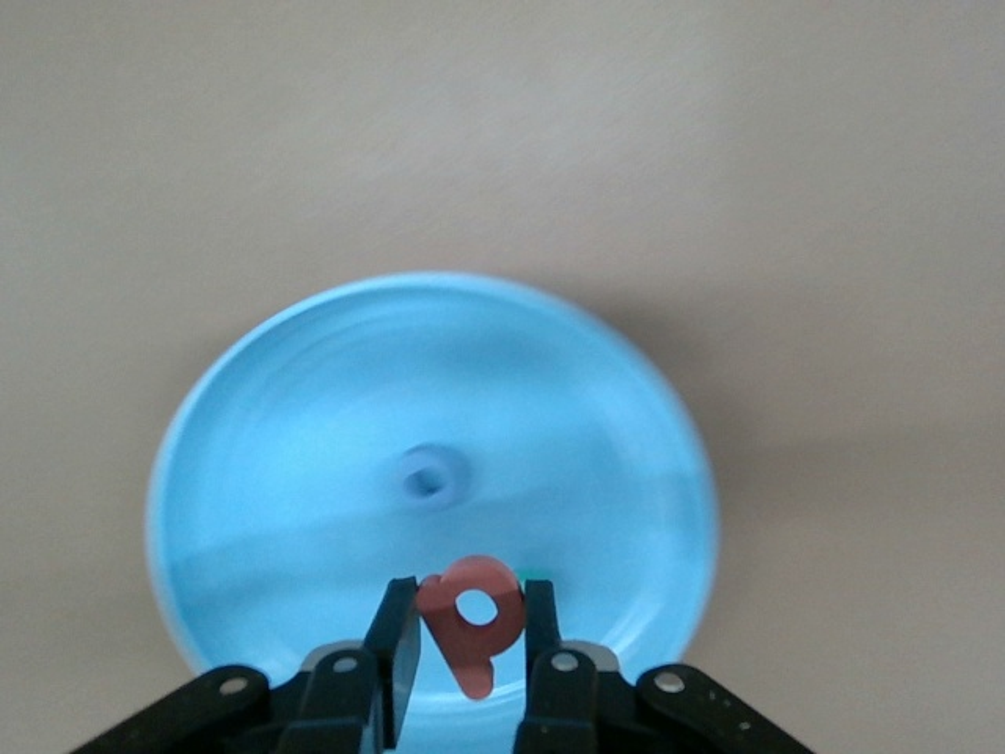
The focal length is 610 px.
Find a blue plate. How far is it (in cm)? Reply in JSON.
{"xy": [405, 424], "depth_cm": 22.4}
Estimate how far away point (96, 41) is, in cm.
19.9
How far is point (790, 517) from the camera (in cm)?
24.3
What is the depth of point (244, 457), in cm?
22.0
